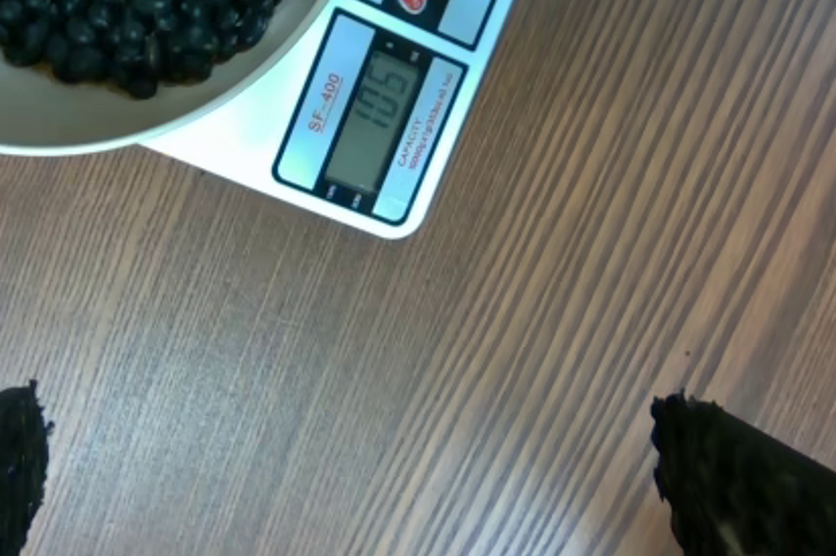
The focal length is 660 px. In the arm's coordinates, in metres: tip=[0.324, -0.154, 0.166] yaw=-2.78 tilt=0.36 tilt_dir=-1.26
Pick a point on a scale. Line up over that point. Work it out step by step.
Scale: pixel (335, 139)
Going straight down, the gripper lands at: (356, 237)
Error right in the image ≈ -0.008 m
Error up in the image ≈ 0.041 m
Image right, in the arm's axes = (cos(yaw), sin(yaw)) = (cos(-2.78), sin(-2.78)) = (-0.935, -0.354)
Image up, in the arm's axes = (-sin(yaw), cos(yaw)) = (0.354, -0.935)
Move = error right · image right + error up · image up = -0.008 · (-0.935, -0.354) + 0.041 · (0.354, -0.935) = (0.022, -0.036) m
Target = tip + move = (0.324, -0.154) + (0.022, -0.036) = (0.346, -0.190) m
Length of the move = √(0.022² + (-0.036)²) = 0.042 m
Already lined up (within 0.02 m)? 0.042 ≥ 0.02, so no
